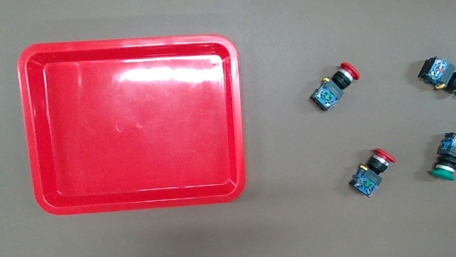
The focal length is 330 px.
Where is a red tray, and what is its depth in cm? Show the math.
Location: (135, 123)
Edge pixels: (26, 130), (241, 116)
Span in pixels = sqrt((241 - 26)**2 + (130 - 116)**2) = 215 px
Actual span ~ 33.0 cm
Depth = focal length * actual span / span in pixels = 330 * 33.0 / 215 = 50.7 cm
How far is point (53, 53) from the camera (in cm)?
49.1
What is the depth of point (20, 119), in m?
0.521
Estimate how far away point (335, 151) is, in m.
0.562
